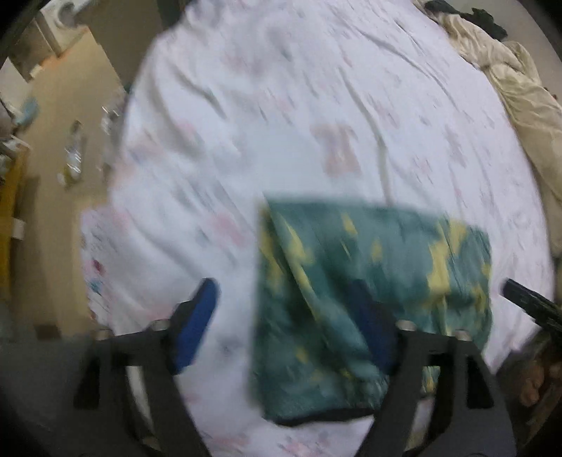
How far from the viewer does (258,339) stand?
15.0 cm

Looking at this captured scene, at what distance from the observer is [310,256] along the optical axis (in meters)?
0.156

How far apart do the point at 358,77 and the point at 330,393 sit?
1.178 feet

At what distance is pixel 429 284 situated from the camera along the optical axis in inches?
5.60

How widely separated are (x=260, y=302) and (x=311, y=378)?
0.075 metres

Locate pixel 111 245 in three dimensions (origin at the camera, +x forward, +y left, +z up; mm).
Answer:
(130, 133, -15)

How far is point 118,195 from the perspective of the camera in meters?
0.136

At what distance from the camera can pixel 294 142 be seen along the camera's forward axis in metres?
0.191

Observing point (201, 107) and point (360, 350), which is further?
point (201, 107)

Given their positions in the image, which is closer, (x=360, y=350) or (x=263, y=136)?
(x=360, y=350)

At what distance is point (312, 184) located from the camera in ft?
0.611

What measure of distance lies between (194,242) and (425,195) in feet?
0.807

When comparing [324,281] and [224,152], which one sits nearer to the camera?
[324,281]

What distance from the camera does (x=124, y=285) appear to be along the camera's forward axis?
12.9cm

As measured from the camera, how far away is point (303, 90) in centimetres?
20.7

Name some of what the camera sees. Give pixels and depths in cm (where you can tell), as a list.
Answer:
- crumpled beige blanket (519,98)
- white floral bedsheet (281,123): 19.3 cm

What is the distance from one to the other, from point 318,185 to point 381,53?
31.7 centimetres

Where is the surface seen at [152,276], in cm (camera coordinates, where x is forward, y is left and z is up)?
(13.6, 9.5, -3.7)
